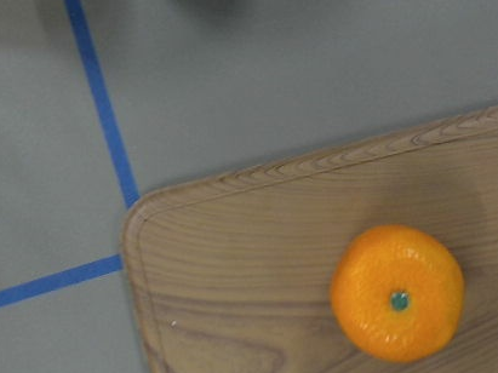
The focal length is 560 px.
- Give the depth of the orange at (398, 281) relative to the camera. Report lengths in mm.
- I'd say 284 mm.
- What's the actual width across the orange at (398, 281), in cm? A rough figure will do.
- It's about 7 cm across.
